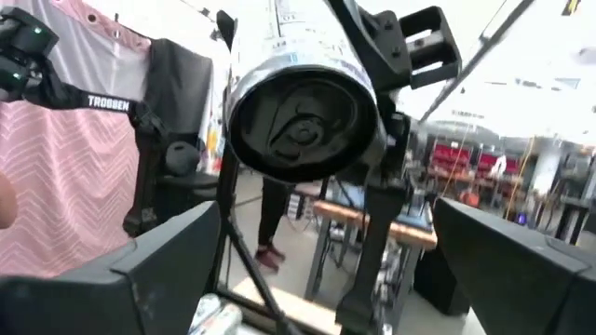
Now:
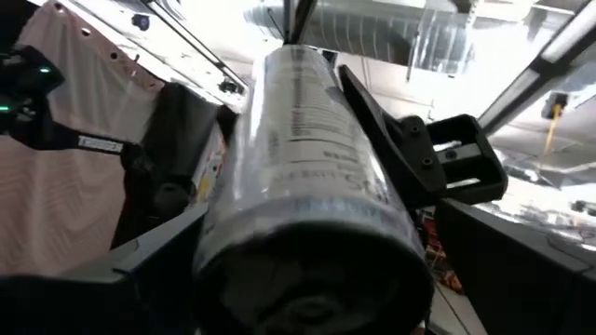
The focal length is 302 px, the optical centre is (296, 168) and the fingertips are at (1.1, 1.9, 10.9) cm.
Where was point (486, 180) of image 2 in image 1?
[445, 61]
